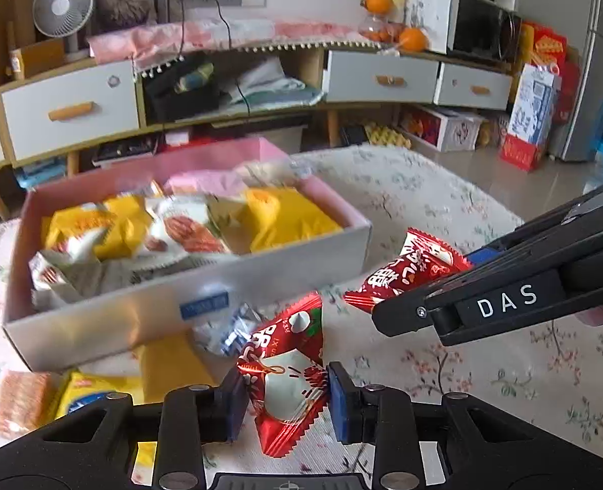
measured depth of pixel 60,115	78.6 cm
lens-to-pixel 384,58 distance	111.2 cm
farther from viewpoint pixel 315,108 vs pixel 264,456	pixel 315,108
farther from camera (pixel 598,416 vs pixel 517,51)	pixel 517,51
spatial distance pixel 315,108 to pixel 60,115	74.2 cm
